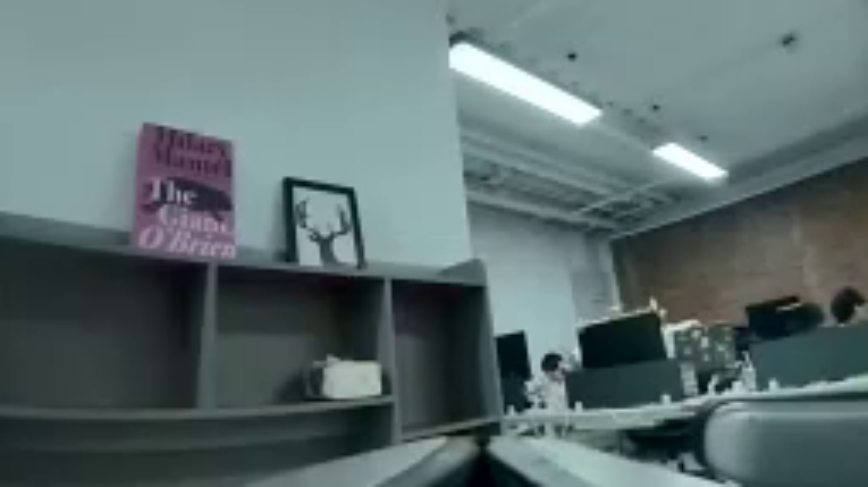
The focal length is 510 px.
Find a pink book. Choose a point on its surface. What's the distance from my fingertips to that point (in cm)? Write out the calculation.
Where the fingertips would meet: at (501, 411), depth ~ 11.0 cm
Pink book: at (182, 189), depth ~ 75.4 cm
Forward = object depth - fingertip depth = 75.4 - 11.0 = 64.4 cm
Right of the fingertips ~ -46.1 cm
Down from the fingertips ~ -3.4 cm
Total distance = sqrt(forward**2 + right**2 + down**2) = sqrt(64.4**2 + (-46.1)**2 + (-3.4)**2) = 79.3 cm
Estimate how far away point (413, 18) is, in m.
1.40
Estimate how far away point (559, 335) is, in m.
4.08
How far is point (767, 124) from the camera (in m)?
3.99
